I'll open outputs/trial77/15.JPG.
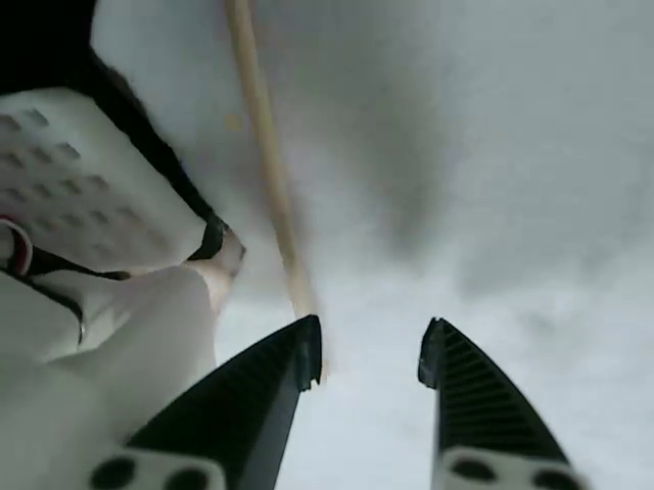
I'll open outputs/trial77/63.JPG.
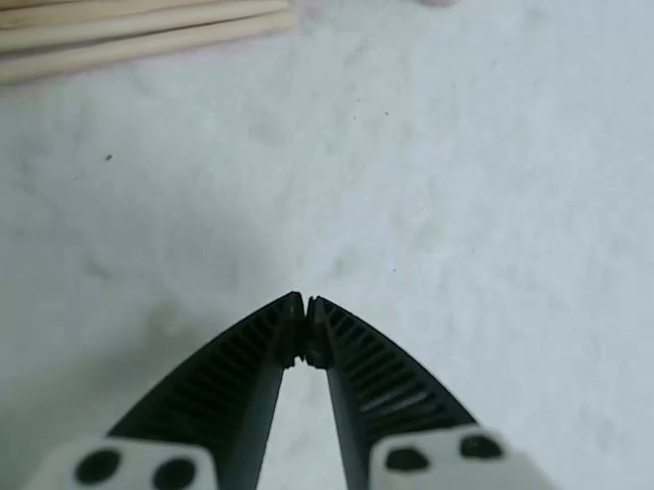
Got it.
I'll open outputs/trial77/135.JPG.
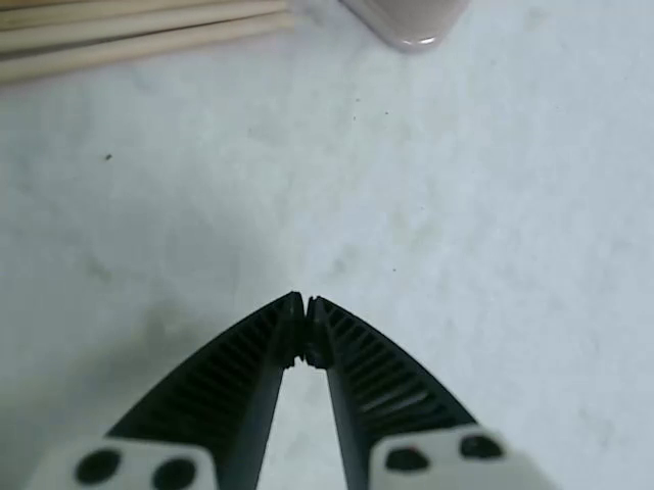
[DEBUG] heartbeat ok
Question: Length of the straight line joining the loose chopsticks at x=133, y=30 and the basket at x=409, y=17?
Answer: 10.2 cm

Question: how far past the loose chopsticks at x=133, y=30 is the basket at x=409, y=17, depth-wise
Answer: 4.1 cm

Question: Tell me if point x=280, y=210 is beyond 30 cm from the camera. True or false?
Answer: False

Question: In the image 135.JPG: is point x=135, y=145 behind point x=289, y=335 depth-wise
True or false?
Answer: True

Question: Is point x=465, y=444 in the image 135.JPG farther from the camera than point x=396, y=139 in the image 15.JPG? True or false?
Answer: False

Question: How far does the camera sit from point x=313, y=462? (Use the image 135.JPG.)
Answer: 14.8 cm

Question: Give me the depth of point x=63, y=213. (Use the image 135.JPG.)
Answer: 13.3 cm

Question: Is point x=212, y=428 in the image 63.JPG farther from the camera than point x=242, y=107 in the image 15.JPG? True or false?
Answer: False

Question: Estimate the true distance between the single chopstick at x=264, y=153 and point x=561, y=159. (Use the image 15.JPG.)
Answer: 8.5 cm

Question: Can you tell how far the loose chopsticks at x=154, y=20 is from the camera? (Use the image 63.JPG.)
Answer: 14.4 cm

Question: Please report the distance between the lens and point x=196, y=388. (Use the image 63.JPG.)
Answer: 9.5 cm

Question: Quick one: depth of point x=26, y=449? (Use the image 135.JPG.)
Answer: 12.3 cm

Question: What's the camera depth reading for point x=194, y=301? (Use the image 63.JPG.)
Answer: 14.3 cm

